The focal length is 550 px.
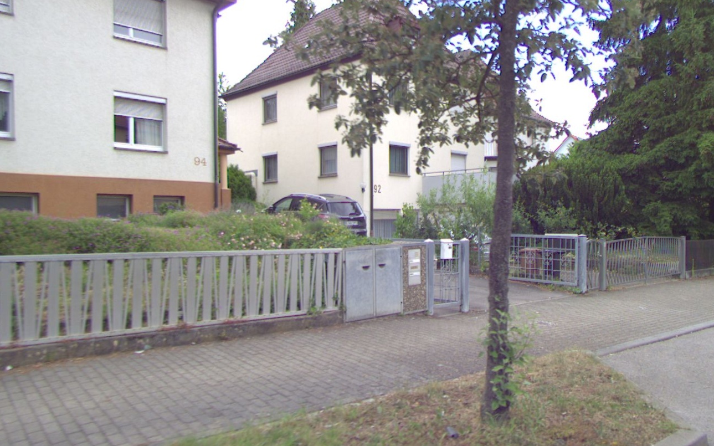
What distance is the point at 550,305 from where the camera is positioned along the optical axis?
33.5 ft

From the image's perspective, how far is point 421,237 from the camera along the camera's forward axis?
10277 mm

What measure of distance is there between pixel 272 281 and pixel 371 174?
14768mm

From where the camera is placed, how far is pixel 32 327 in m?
5.50

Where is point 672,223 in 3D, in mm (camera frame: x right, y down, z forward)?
(11444, 19, 19442)

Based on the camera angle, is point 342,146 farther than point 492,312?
Yes

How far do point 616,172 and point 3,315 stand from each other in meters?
19.7

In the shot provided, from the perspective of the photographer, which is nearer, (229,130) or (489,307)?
(489,307)

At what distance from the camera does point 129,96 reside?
15536 millimetres

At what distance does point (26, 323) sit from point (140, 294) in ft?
3.53

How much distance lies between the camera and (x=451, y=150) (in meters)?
25.1

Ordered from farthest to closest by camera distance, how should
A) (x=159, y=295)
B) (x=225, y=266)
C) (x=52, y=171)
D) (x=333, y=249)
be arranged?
(x=52, y=171) > (x=333, y=249) > (x=225, y=266) > (x=159, y=295)

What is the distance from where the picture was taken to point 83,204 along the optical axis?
14632 mm

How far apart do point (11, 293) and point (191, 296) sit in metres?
1.78

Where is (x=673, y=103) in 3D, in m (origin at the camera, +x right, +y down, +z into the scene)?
(12.45, -4.51, 21.10)

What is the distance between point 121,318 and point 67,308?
1.74 feet

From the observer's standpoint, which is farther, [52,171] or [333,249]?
[52,171]

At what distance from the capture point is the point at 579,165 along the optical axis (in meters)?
20.0

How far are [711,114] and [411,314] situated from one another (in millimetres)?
15967

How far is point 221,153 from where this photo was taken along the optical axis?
1953cm

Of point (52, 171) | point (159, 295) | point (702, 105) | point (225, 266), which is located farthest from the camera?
point (702, 105)

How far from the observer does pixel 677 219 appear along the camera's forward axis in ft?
63.9

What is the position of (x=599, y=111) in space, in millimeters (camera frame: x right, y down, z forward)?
(10351, -4580, 23042)
